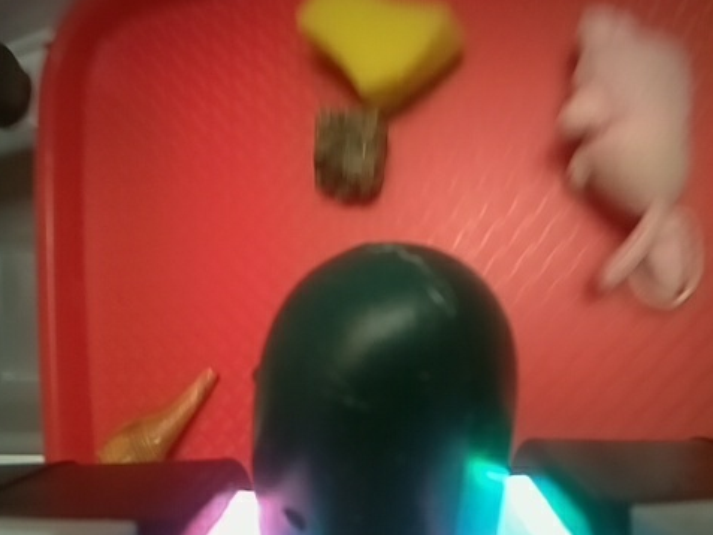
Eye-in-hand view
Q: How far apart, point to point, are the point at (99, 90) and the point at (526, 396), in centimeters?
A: The distance is about 27.6 centimeters.
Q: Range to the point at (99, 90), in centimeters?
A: Its depth is about 27.6 centimeters.
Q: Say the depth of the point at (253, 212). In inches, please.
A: Looks like 9.9 inches.
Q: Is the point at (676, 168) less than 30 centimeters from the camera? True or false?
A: true
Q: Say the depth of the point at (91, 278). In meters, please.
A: It's about 0.264 meters away.
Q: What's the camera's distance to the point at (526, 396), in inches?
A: Looks like 8.4 inches.
